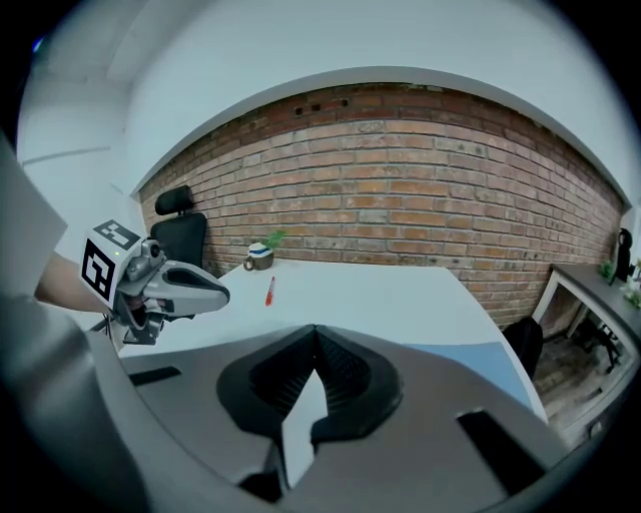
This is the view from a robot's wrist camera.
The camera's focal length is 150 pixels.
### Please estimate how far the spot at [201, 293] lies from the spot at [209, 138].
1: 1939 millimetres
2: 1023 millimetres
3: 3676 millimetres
2

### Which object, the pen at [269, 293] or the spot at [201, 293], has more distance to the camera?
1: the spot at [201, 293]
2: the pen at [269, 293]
2

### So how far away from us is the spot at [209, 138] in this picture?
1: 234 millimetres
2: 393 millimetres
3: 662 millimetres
3

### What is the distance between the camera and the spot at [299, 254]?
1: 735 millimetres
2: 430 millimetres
1

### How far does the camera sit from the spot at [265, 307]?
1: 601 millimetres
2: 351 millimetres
2

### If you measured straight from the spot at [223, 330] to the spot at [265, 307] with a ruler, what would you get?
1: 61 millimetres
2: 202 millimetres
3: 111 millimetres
3

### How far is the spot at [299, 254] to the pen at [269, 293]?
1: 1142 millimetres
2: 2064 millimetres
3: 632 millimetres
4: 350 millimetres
4

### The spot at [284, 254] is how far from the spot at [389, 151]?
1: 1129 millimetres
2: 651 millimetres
2

